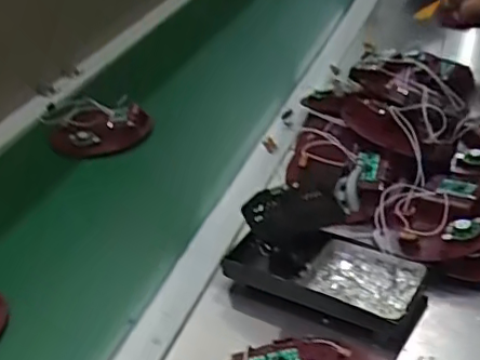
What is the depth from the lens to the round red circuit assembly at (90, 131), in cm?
81.4
